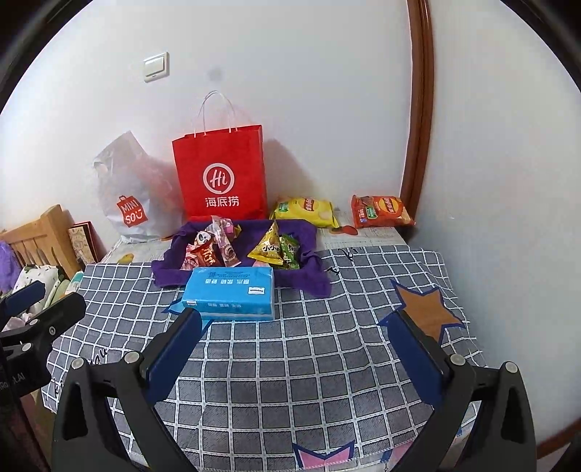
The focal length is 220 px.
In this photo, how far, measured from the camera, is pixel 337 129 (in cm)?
57.9

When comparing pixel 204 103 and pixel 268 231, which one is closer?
pixel 268 231

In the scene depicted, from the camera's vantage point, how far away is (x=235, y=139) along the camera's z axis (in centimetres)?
46.1

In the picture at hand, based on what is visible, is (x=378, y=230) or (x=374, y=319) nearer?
(x=374, y=319)

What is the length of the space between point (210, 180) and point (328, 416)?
1.818ft

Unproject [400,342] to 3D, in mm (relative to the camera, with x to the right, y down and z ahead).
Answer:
(50, 45, 91)

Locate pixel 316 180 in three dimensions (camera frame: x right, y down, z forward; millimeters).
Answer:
(66, -205, 665)

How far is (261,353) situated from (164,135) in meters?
0.644

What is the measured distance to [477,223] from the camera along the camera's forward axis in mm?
397

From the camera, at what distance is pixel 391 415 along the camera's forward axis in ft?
0.723

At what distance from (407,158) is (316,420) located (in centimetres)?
73.7

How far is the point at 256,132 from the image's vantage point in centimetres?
45.2

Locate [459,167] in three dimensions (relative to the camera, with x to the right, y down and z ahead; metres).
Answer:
(0.423, -0.205, 0.433)

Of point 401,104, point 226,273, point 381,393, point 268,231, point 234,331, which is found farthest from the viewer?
point 401,104

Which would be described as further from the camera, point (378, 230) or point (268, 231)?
point (378, 230)

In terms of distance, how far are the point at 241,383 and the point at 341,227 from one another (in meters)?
0.481

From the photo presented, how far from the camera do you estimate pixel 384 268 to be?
0.475 metres

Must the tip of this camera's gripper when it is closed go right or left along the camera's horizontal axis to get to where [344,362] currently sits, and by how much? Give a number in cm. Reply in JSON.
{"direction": "right", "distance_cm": 7.2}

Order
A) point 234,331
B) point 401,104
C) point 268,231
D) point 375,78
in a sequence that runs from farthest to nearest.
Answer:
point 401,104, point 375,78, point 268,231, point 234,331

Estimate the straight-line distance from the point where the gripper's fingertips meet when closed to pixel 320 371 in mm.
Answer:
218

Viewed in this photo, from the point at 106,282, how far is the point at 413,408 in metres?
0.683

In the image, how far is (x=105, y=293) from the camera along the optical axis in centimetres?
38.3

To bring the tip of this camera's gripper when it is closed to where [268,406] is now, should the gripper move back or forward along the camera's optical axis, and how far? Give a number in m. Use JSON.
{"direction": "forward", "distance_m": 0.117}

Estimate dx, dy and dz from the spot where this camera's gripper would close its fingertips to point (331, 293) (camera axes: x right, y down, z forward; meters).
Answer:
(0.069, 0.053, 0.289)

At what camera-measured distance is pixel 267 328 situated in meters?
0.355

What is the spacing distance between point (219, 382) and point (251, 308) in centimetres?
12.9

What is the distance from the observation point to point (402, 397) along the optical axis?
0.790 ft
